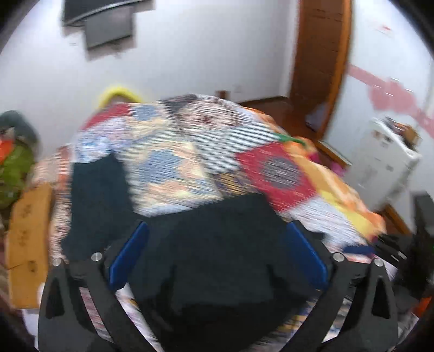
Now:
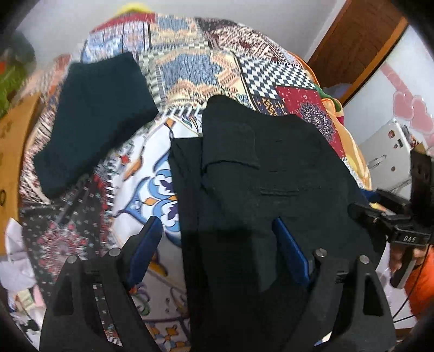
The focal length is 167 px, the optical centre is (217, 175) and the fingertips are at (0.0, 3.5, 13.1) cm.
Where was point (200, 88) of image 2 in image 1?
[165, 186]
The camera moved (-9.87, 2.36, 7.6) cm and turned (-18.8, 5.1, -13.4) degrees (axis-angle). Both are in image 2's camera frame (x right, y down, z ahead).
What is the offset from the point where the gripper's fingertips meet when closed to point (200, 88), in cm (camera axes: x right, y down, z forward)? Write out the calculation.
Same point in image 1: (165, 186)
Lens distortion: significant, but it mostly cancels in the depth
Corrected for the turn = (165, 186) rotated by (18.8, -5.1, 13.4) degrees = (151, 115)
Shift in x = 151 − 200 = -49 px
Pixels from centre = 151 − 217 = -66 px
Depth = (focal length × move right − pixels from centre × move ahead) / shift = (167 × (-9.87) − (-66) × 7.6) / (-49) = (-1648.29 − (-501.6)) / (-49) = -1146.69 / (-49) = 23.4 cm
Right of the camera ≈ -2.7 cm
Down from the camera ≈ -13.5 cm
From the fingertips = (right, down, depth) − fingertips = (-2.7, -13.5, 23.4) − (0.0, 3.5, 13.1) = (-2.7, -17.0, 10.3) cm
Between the fingers? no
